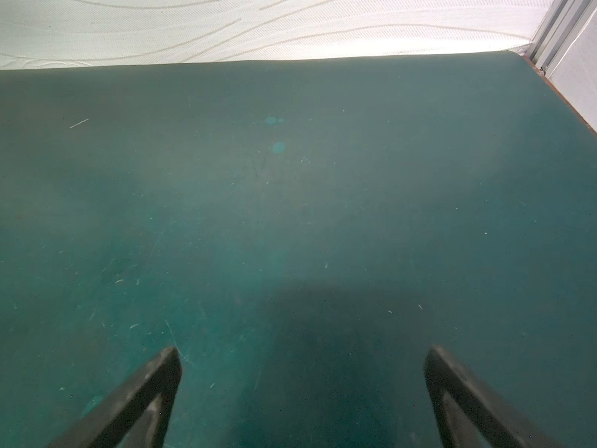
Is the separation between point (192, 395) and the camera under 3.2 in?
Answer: nope
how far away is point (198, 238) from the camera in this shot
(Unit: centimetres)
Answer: around 20.1 cm
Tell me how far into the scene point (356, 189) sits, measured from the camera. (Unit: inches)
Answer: around 8.7 in
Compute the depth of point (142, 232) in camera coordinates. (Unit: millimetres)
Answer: around 206 mm
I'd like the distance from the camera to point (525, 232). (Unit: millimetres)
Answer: around 193 mm
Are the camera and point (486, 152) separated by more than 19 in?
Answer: nope
